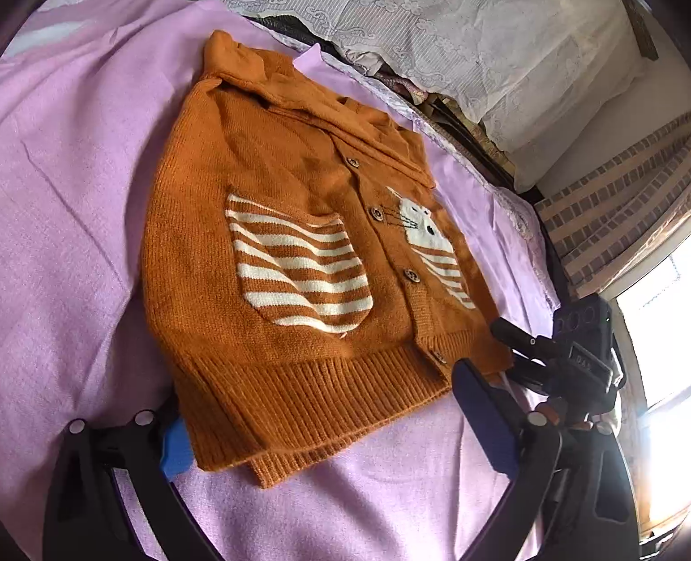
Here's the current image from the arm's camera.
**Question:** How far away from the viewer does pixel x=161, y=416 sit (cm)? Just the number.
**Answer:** 6.4

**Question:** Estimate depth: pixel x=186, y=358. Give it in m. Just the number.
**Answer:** 0.074

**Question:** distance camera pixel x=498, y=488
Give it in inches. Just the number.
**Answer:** 6.0

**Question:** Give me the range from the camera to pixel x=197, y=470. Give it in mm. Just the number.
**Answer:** 71

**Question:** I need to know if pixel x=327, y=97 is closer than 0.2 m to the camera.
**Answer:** No.

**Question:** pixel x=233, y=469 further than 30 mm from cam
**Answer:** Yes.

